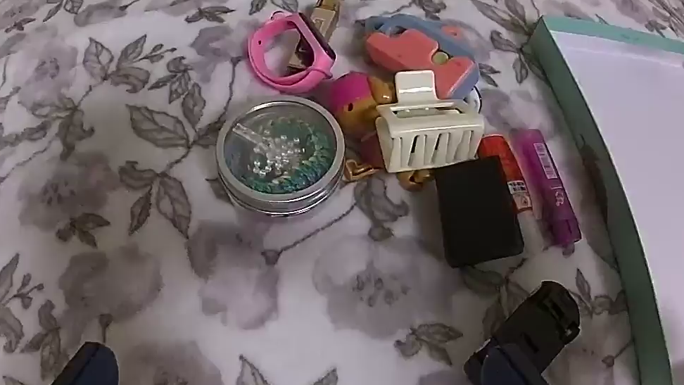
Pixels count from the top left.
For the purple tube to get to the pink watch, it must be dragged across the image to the left.
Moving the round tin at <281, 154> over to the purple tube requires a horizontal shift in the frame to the right.
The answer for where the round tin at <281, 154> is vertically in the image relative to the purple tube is up.
